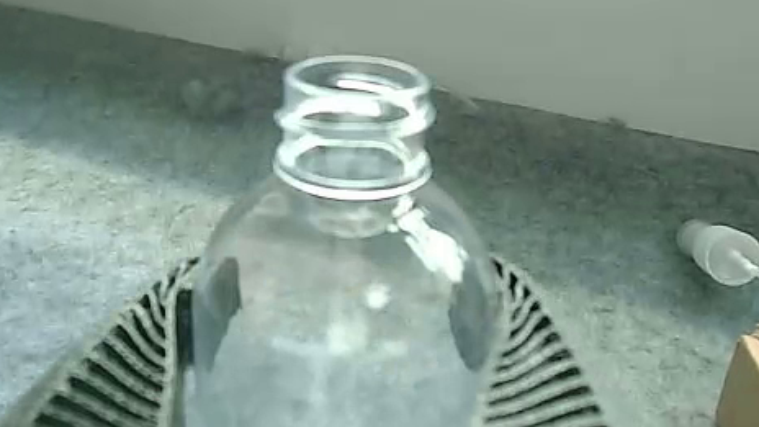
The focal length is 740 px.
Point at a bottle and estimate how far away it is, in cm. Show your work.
Pixel: (345, 306)
Endpoints: (195, 284), (494, 293)
Span in pixels = √((494 - 195)² + (293 - 284)²) = 299 px
Actual span ≈ 4.6 cm
Distance from the camera = focal length × actual span / span in pixels = 740 × 4.6 / 299 = 11.4 cm
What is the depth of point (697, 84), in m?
0.428
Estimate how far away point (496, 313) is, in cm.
11.2
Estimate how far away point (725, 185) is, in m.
0.398
